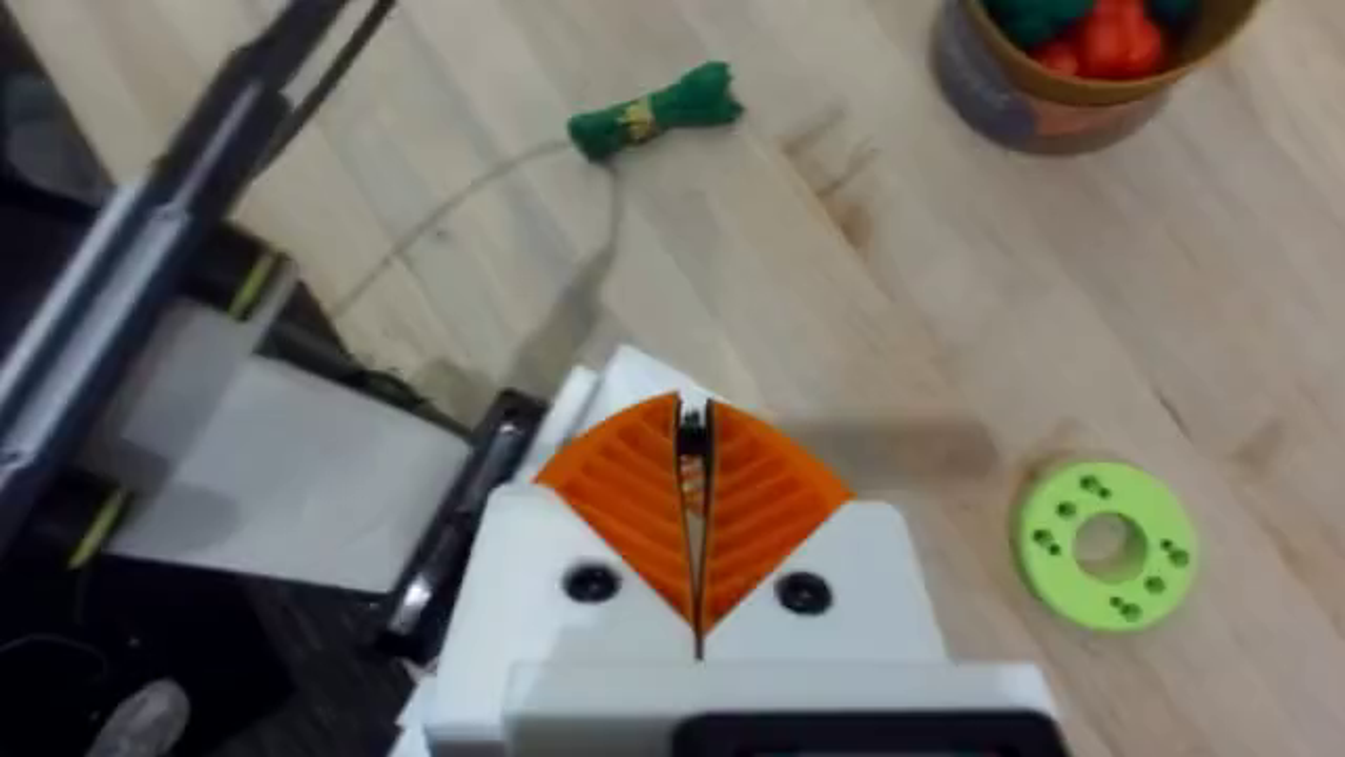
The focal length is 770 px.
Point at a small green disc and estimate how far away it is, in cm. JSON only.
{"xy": [1114, 596], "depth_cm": 41.1}
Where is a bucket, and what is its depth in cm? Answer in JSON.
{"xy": [1043, 112], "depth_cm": 38.5}
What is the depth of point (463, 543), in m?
0.262
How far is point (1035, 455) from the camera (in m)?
0.434
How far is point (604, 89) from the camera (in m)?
0.467
